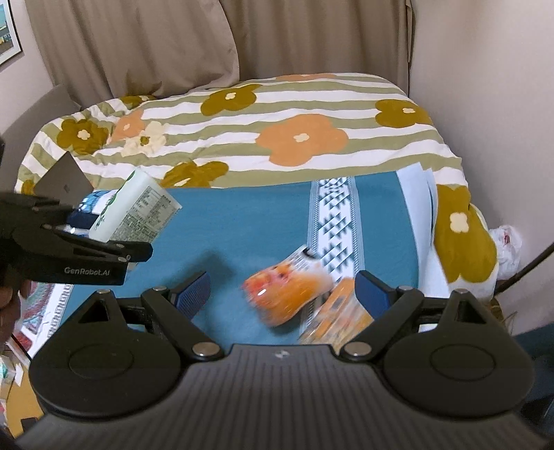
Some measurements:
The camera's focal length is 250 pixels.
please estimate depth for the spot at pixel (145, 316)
About 3.1 inches from the camera.
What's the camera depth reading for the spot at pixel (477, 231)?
About 16.4 inches from the camera.
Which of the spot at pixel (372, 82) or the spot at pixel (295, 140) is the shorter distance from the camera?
I'd say the spot at pixel (295, 140).
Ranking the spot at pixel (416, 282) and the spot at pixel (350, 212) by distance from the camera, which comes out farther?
The spot at pixel (350, 212), by depth.
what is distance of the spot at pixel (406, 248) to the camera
Approximately 11.9 inches.
